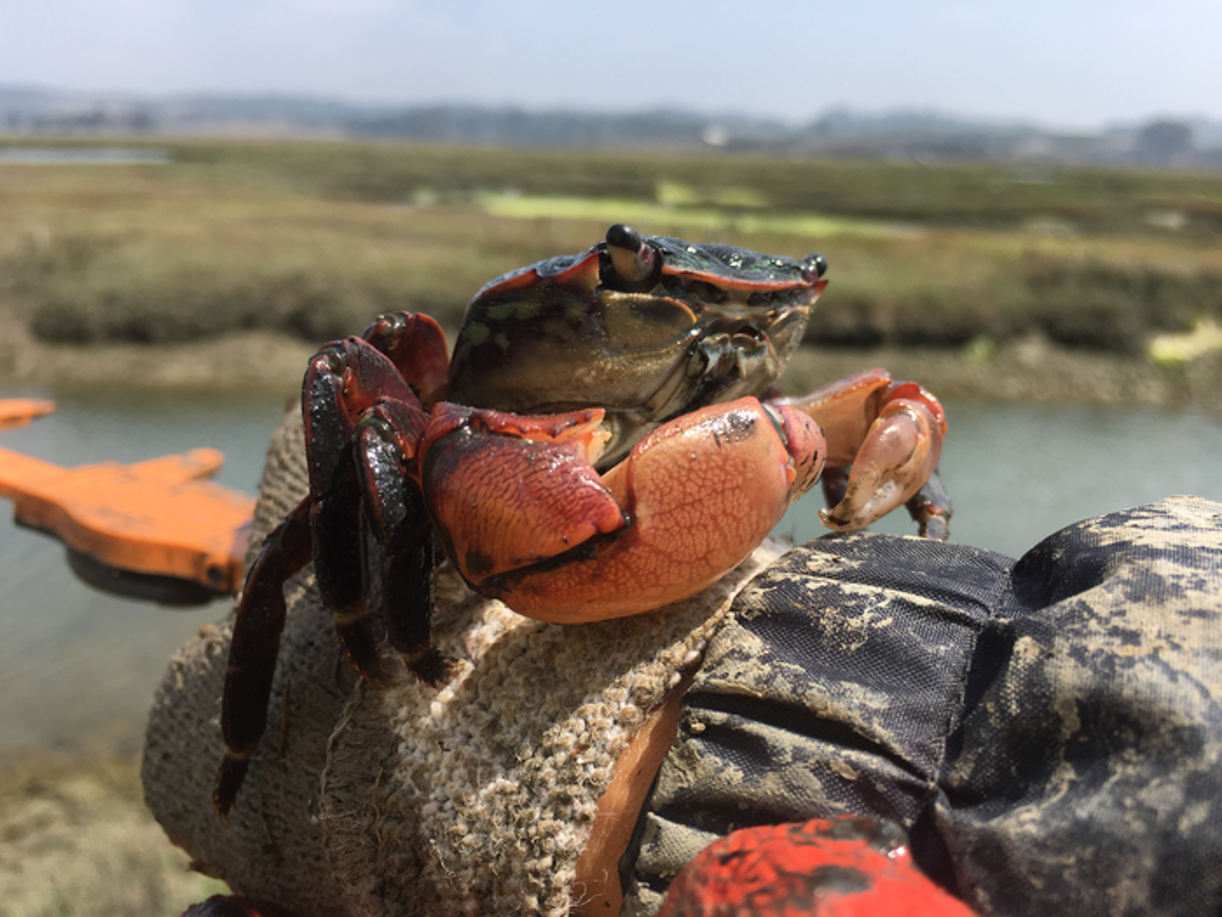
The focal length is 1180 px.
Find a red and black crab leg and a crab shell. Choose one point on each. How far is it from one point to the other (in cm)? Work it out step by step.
Red and black crab leg: at (341, 484), depth ~ 11.6 cm
Crab shell: at (634, 332), depth ~ 12.4 cm
Offset across the image ~ 3.3 cm
Depth offset = 12.4 - 11.6 = 0.8 cm
Straight-line distance = sqrt(offset across the image**2 + depth offset**2) = sqrt(3.3**2 + 0.8**2) = 3.4 cm
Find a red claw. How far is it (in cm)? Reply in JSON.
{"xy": [877, 442], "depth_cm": 12.0}
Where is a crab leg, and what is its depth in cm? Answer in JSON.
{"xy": [259, 650], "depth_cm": 13.0}
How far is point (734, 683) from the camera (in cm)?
10.1
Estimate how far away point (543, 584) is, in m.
0.101
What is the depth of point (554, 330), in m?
0.124
